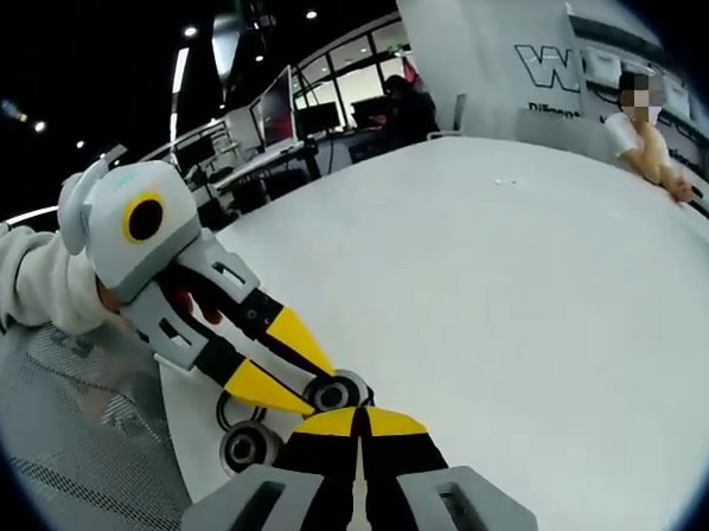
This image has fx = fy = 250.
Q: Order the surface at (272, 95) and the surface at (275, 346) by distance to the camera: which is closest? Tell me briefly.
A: The surface at (275, 346), I think.
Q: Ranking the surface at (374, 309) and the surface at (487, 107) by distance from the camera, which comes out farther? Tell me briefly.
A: Looks like the surface at (487, 107).
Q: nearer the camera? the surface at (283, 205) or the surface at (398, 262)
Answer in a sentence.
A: The surface at (398, 262) is in front.
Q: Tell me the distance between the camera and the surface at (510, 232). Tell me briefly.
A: Maybe 24.8cm.
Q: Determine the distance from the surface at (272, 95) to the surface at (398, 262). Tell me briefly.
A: Straight line: 74.4cm.
